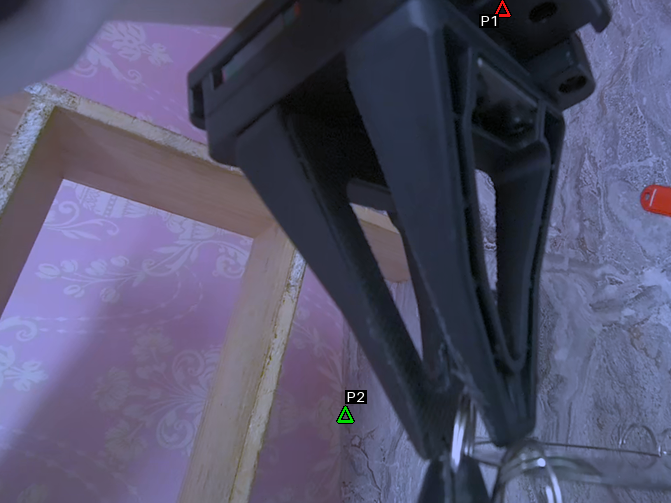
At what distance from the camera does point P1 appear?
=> Roughly 9.8 cm
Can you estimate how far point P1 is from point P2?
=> Roughly 71.8 cm
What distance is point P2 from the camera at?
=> Roughly 75.8 cm
